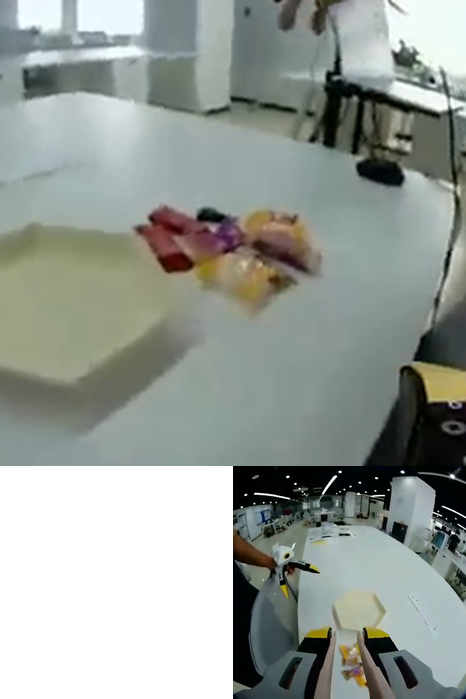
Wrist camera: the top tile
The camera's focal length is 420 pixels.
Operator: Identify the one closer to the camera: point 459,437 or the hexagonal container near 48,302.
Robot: point 459,437
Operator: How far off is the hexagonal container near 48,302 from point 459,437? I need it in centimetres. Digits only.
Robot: 33.2
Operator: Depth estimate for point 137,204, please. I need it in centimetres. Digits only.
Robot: 55.2
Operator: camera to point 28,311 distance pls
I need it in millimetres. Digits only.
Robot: 317
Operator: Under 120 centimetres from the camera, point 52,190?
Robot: Yes.
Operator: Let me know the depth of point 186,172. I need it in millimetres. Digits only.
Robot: 675
